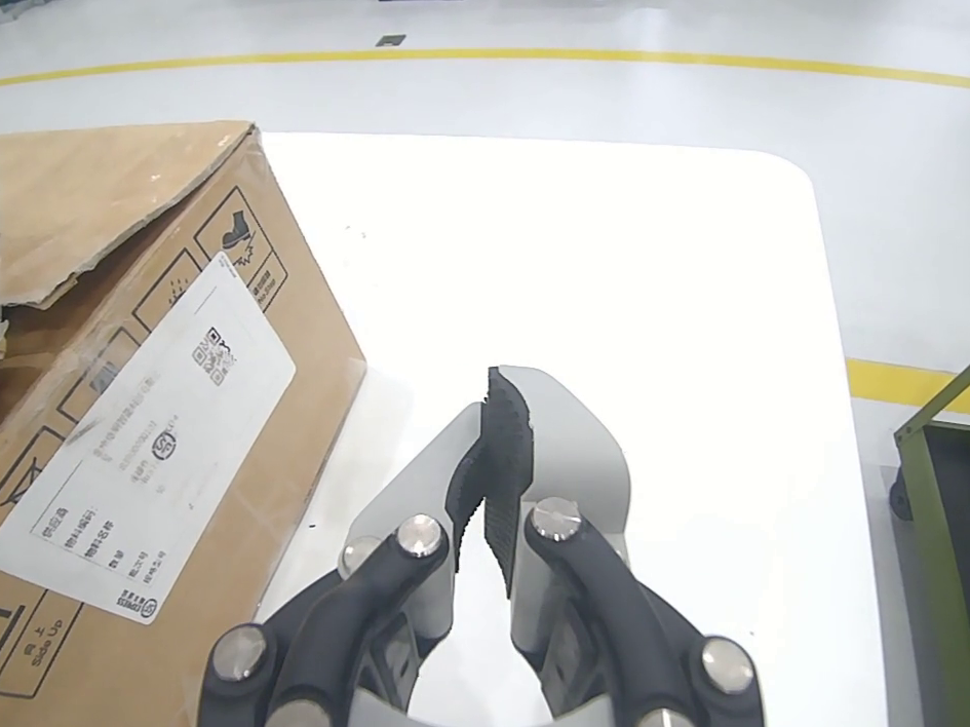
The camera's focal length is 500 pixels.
Question: If the white label @ column 145, row 460 were pushed to the right in the image, would it end up nearer the photo's centre?
Answer: yes

Question: For someone behind the camera facing the same way, is the box @ column 91, row 460 on their right-hand side?
Answer: no

